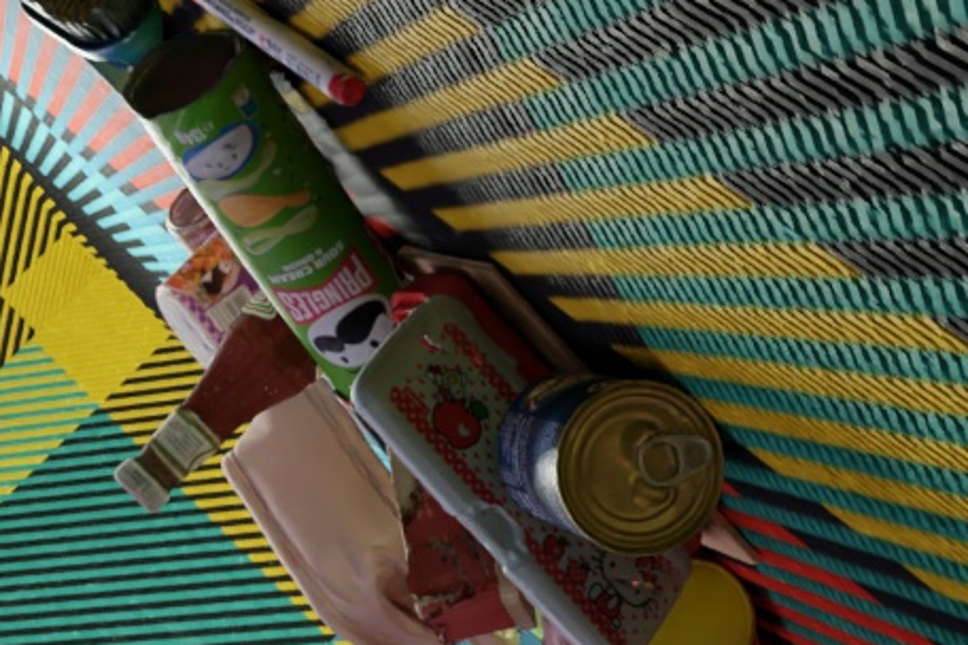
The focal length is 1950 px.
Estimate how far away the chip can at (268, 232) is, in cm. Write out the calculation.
Edge pixels: (166, 39), (381, 346)
Real size across the line of sight ≈ 20.0 cm
Apparent size = √((381 − 166)² + (346 − 39)²) = 375 px
Distance = focal length × real size ÷ apparent size = 1950 × 20.0 ÷ 375 = 104.0 cm
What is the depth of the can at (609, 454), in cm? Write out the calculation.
Edge pixels: (497, 461), (723, 461)
Real size across the line of sight ≈ 10.3 cm
Apparent size = 723 − 497 = 226 px
Distance = focal length × real size ÷ apparent size = 1950 × 10.3 ÷ 226 = 88.9 cm
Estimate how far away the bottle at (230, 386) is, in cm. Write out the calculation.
Edge pixels: (287, 317), (150, 511)
Real size across the line of sight ≈ 13.8 cm
Apparent size = √((287 − 150)² + (511 − 317)²) = 237 px
Distance = focal length × real size ÷ apparent size = 1950 × 13.8 ÷ 237 = 113.5 cm
